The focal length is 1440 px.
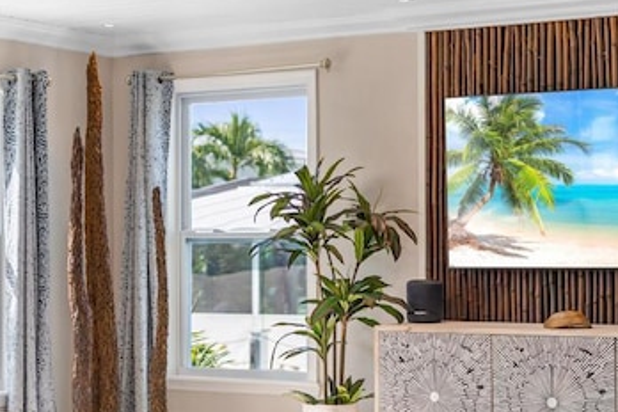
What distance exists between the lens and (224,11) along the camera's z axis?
7774mm

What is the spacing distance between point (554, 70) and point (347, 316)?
1.66 m

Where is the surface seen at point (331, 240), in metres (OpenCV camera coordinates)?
(0.12, 0.19, 8.06)

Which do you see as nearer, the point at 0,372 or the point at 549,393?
the point at 549,393

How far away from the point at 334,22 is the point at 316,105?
482 mm

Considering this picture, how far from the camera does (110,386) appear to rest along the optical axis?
7073 millimetres

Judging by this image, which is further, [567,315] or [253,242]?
[253,242]

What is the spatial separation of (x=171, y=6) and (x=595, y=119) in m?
2.27

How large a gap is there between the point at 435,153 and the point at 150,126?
1.81 metres

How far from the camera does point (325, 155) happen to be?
8095 mm

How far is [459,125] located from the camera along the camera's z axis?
7.62 m

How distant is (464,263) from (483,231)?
202mm

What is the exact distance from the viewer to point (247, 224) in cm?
842

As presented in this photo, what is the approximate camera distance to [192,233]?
28.3 feet

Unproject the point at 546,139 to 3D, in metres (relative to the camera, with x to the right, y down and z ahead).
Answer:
(1.20, -0.34, 7.34)

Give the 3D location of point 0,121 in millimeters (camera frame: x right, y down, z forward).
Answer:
(-1723, -471, 8096)

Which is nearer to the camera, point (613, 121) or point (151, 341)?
point (613, 121)

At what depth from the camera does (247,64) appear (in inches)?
330

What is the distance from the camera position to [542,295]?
291 inches

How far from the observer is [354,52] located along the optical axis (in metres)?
8.02

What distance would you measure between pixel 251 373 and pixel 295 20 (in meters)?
2.05
